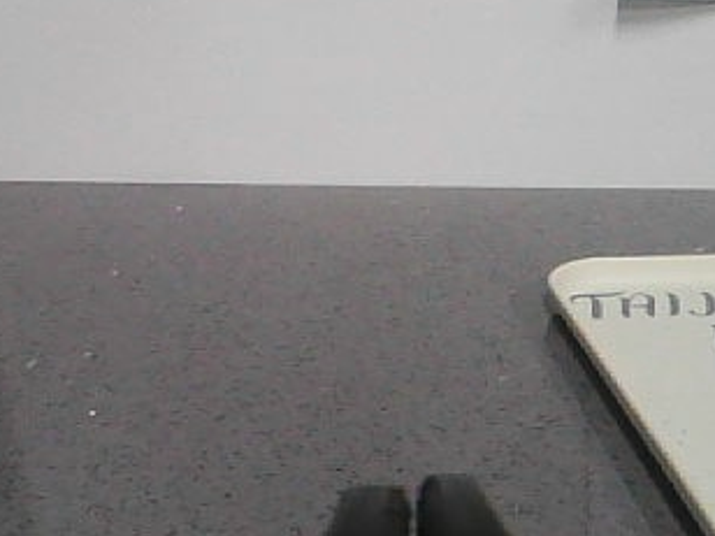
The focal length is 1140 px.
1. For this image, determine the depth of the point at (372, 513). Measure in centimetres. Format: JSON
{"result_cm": 10.6}
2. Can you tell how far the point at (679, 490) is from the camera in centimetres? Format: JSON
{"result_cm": 36.3}
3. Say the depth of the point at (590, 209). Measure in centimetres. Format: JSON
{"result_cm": 67.4}
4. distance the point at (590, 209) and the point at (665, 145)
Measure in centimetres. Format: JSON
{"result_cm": 8.5}
